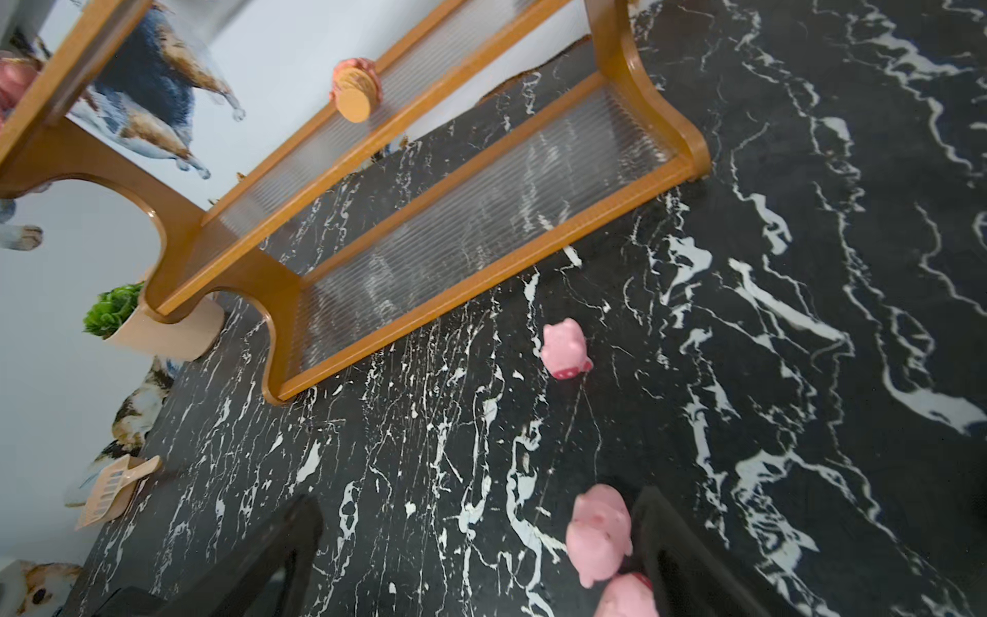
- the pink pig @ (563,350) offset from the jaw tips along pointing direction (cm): 15
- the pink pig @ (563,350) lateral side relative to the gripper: right
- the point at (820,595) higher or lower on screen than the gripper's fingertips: lower
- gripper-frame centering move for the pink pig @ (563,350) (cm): right 6, then down 5
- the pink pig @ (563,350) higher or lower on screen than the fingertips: higher
